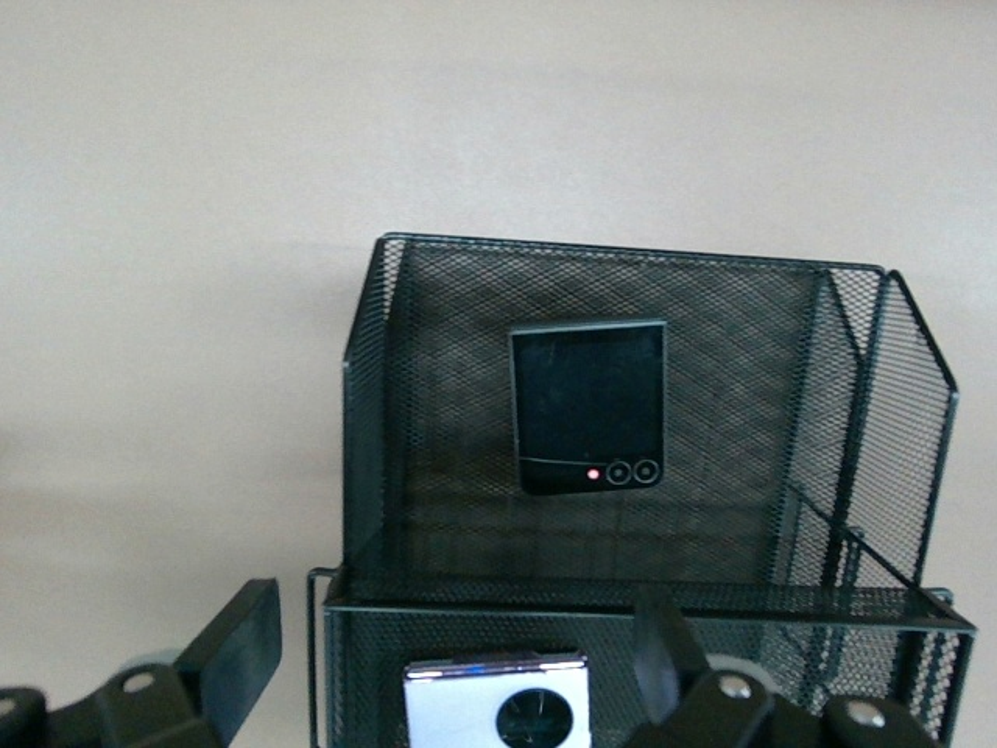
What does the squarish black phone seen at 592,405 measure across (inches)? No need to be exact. 3 inches
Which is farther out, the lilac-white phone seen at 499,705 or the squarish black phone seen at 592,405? the squarish black phone
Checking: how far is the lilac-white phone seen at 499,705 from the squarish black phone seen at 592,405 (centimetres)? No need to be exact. 13 centimetres
